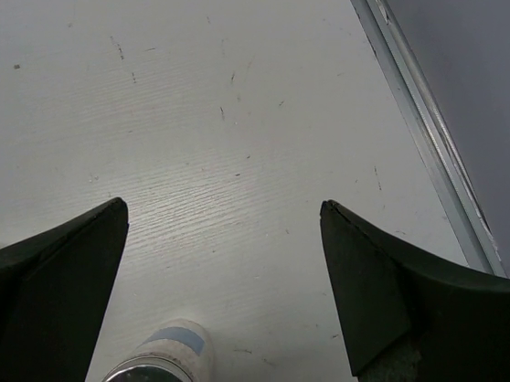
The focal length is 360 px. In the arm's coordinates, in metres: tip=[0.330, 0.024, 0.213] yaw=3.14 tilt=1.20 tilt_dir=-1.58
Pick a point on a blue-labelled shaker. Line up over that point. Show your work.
Blue-labelled shaker: at (161, 359)
Going straight down, the gripper lands at: (228, 250)
Gap right in the picture ≈ -0.033 m
Gap up in the picture ≈ -0.069 m
Picture right, in the arm's axes = (cos(yaw), sin(yaw)) = (cos(3.14), sin(3.14)) = (-1.000, 0.002)
Picture up, in the arm's axes = (-sin(yaw), cos(yaw)) = (-0.002, -1.000)
Move = gap right × picture right + gap up × picture up = -0.033 × (-1.000, 0.002) + (-0.069) × (-0.002, -1.000) = (0.033, 0.069) m
Target = tip + move = (0.330, 0.024) + (0.033, 0.069) = (0.363, 0.093) m
Length of the move = √(0.033² + 0.069²) = 0.076 m
Lined up to begin with (within 0.02 m)? 0.076 ≥ 0.02, so no
